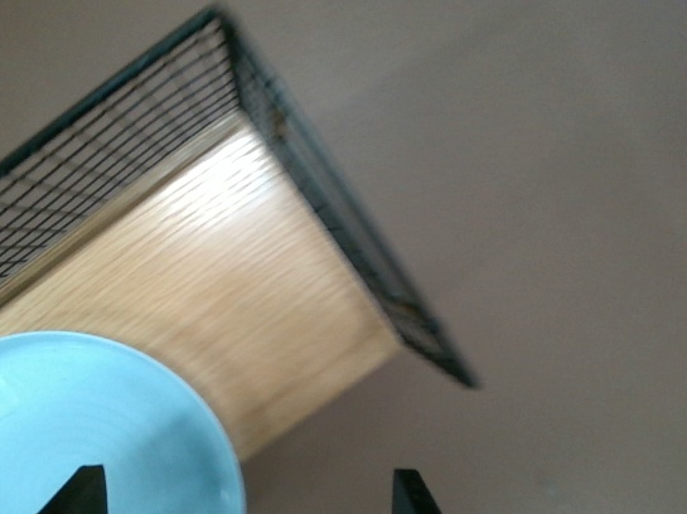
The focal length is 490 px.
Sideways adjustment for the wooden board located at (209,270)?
27 mm to the left
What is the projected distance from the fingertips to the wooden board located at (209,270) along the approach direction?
90 mm
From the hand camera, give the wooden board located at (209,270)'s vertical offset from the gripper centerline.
67 mm up
